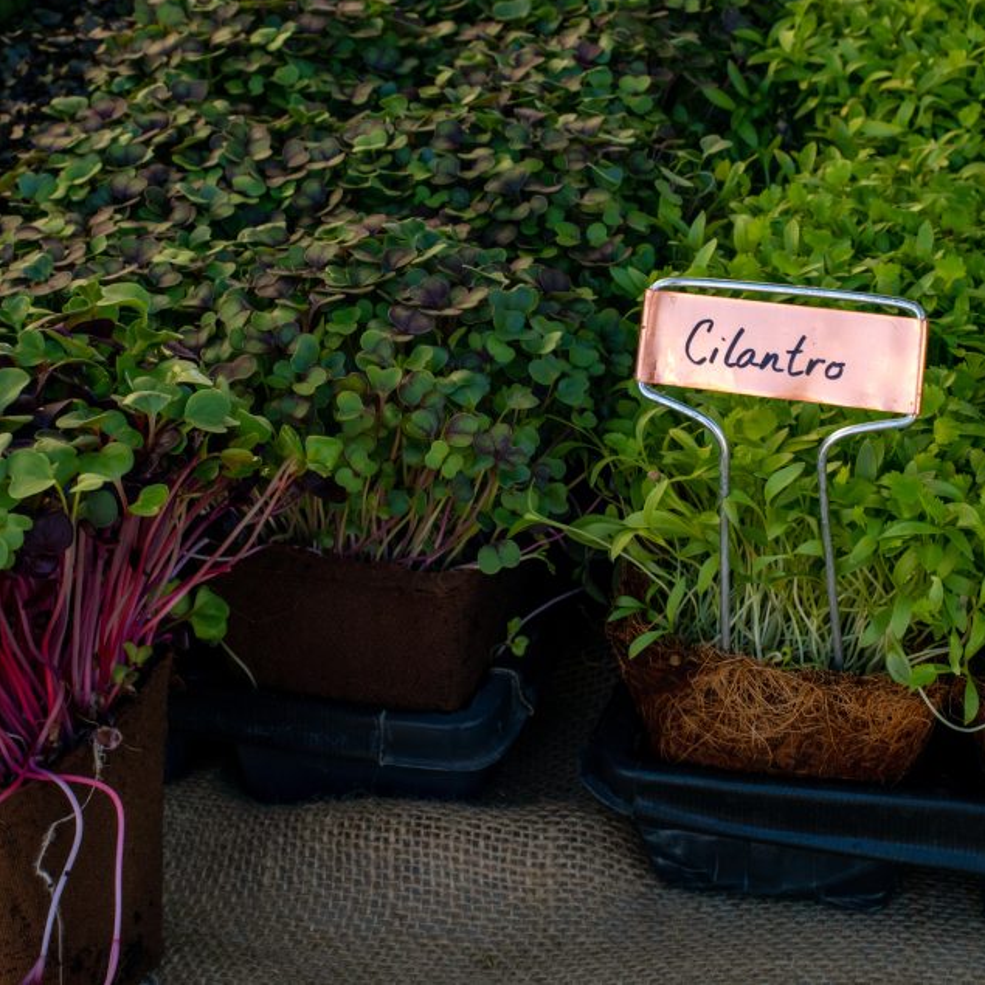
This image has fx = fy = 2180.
I want the depth gap: how far behind the brown soil block at (368, 627) is point (202, 65)? Tell me briefly.
Depth difference is 152 millimeters.
Are the camera and the black plastic tray at (354, 737) separated by more than 2000 millimeters?
No.
So how far is the brown soil block at (368, 627) from the fibrous coir husk at (768, 712)? Tell me briefly.
They're about 141 millimeters apart.
Need depth of the fibrous coir husk at (768, 712) from the camera. Tell me briefly.
The depth is 705 millimeters.
Distance of the black plastic tray at (354, 737) relative to point (703, 819)? Tell me briefly.
Straight line: 125 millimeters.
